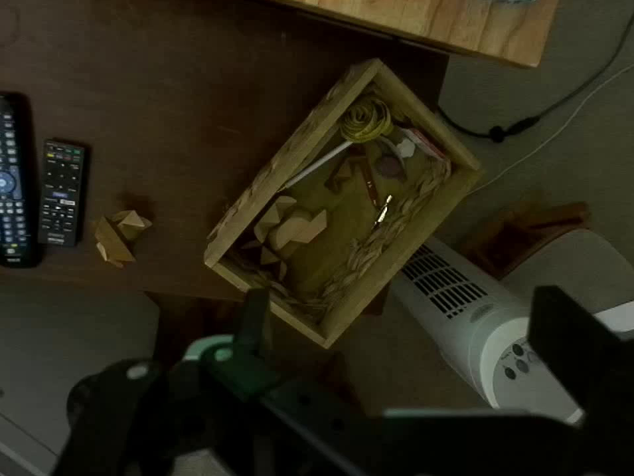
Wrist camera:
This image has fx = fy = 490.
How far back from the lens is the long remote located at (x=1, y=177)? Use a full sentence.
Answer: The distance from the camera to the long remote located at (x=1, y=177) is 567 mm.
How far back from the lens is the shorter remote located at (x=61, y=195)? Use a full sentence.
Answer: The distance from the camera to the shorter remote located at (x=61, y=195) is 594 mm.
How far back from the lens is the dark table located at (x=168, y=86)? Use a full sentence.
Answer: The distance from the camera to the dark table located at (x=168, y=86) is 584 mm.
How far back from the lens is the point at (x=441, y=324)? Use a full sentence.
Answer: The distance from the camera to the point at (x=441, y=324) is 754 mm.
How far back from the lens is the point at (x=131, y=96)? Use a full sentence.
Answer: The distance from the camera to the point at (x=131, y=96) is 582 mm.
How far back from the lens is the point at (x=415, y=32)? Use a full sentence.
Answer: The distance from the camera to the point at (x=415, y=32) is 416 mm.
